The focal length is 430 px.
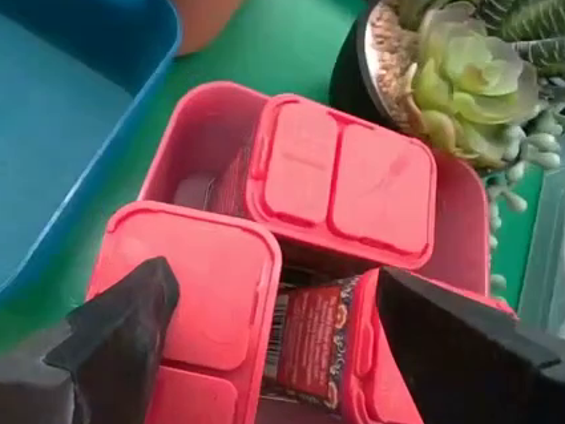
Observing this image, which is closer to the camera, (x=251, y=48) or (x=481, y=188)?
(x=481, y=188)

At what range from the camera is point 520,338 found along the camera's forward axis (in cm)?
7.1

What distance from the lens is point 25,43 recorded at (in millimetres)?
182

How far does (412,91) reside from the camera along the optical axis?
173 millimetres

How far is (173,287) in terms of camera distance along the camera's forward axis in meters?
0.10

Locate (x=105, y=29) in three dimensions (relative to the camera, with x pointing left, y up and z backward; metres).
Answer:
(0.078, 0.081, -0.183)

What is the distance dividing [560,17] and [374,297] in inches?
5.89

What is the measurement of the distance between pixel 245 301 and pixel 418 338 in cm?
3.7

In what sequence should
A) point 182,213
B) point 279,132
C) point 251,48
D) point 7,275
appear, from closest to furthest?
point 182,213, point 279,132, point 7,275, point 251,48

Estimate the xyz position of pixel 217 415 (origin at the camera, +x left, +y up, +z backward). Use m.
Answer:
(0.014, -0.044, -0.093)

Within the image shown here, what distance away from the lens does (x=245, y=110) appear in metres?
0.15

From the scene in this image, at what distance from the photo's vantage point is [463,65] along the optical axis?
171 mm

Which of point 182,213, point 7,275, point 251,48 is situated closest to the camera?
point 182,213

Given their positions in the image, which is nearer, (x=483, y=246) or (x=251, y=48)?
(x=483, y=246)

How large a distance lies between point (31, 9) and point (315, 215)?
162mm

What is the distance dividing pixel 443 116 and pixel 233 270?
4.47 inches

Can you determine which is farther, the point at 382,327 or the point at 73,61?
the point at 73,61

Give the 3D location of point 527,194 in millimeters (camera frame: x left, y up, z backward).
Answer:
(-147, 10, -278)

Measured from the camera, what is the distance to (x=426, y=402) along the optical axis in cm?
8.9

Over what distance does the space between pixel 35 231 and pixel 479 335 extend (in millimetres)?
166

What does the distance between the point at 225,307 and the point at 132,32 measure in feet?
0.46

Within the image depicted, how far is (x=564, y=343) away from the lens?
71 mm

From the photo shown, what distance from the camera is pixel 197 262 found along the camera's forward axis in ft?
0.32
